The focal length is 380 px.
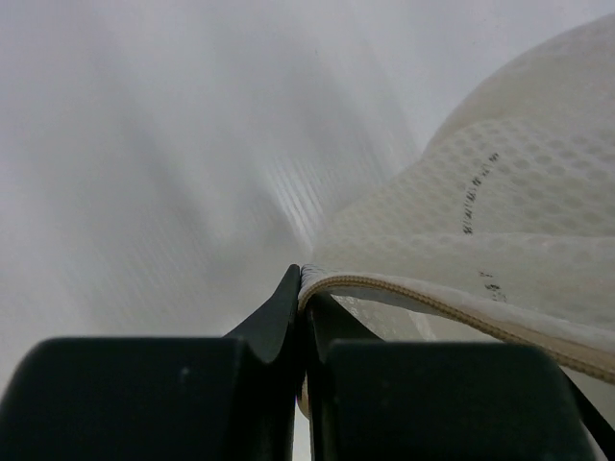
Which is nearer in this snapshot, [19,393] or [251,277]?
[19,393]

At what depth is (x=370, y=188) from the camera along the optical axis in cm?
25.2

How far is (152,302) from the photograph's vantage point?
20.4 centimetres

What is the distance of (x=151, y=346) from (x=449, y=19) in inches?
12.72

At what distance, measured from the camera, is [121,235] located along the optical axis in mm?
200

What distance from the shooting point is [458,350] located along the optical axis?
34 mm

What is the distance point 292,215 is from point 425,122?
0.12 m

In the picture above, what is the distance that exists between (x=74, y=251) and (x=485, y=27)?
12.88 inches

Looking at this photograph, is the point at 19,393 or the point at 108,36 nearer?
the point at 19,393

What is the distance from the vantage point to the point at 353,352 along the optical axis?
3.5 centimetres

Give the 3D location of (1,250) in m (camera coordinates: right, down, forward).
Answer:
(-0.150, 0.009, 0.182)

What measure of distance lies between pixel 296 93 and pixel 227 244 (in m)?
0.10

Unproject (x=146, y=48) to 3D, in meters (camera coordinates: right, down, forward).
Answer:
(-0.090, -0.102, 0.207)

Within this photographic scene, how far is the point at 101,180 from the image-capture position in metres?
0.20

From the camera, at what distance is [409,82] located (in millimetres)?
266

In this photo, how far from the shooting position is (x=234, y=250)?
8.69 inches

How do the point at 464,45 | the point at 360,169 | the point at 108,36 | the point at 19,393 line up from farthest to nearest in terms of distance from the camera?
the point at 464,45
the point at 360,169
the point at 108,36
the point at 19,393
